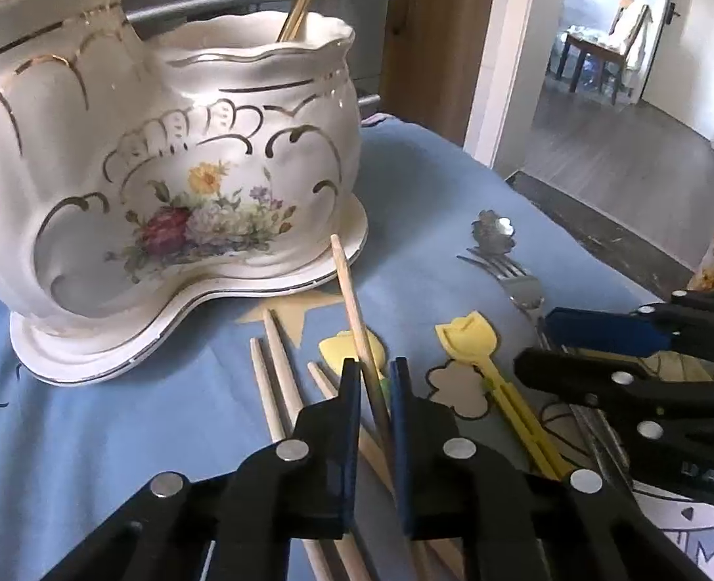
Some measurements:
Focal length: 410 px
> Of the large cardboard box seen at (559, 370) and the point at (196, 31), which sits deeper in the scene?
I can't find the large cardboard box in this picture.
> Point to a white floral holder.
(146, 158)
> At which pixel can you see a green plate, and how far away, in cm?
This photo doesn't show any green plate.
